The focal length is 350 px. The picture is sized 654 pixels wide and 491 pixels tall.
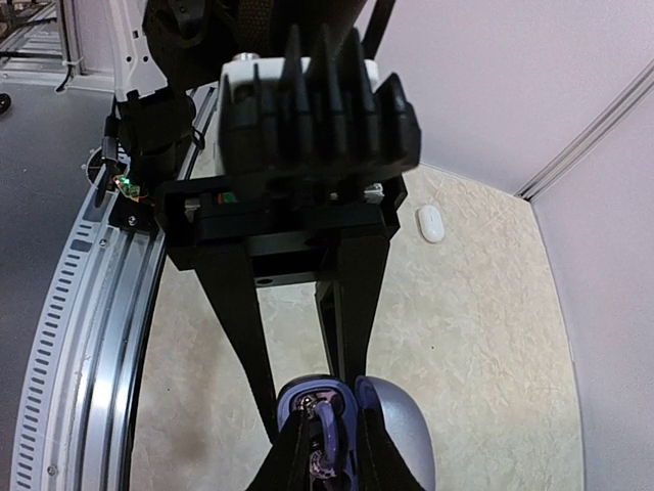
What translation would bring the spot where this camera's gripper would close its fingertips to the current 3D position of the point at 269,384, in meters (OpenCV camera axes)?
(-0.022, -0.003, 0.023)

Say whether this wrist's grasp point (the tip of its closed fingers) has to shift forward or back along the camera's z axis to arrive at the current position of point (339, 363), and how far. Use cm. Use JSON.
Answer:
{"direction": "forward", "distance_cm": 3.7}

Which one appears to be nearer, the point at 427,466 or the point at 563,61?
the point at 427,466

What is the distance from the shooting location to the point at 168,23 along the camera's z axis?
0.166m

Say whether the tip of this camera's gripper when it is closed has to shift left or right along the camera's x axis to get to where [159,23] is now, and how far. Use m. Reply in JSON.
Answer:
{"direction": "left", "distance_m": 0.104}

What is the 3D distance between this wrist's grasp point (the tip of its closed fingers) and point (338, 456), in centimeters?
1.3

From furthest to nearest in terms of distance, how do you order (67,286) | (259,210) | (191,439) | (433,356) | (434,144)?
(434,144), (433,356), (67,286), (191,439), (259,210)

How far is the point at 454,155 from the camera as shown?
0.689 meters

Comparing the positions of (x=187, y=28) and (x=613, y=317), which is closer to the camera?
(x=187, y=28)

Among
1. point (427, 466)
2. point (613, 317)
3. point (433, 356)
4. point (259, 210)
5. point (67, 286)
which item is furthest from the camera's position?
point (613, 317)

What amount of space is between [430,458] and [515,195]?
2.755ft

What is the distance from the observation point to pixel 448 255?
546mm

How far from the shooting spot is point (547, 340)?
53.3 centimetres

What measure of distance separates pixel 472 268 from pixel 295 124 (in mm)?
559

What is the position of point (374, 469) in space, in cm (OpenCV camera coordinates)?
(1.0, 4.7, 6.2)

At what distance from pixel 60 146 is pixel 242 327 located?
0.508m

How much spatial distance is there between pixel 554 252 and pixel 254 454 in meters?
0.696

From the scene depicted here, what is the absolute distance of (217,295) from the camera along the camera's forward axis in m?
0.114

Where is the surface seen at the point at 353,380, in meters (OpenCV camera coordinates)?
(0.009, 0.050, 0.121)

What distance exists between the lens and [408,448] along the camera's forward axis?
0.284 feet

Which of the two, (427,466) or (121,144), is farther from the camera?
(121,144)

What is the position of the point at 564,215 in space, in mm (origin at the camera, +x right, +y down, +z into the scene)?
(518, -63, 643)

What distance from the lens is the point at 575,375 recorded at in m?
0.521

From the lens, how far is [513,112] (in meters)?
0.577

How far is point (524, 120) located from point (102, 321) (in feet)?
2.525

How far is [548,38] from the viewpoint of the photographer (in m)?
0.431

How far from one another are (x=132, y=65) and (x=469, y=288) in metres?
0.549
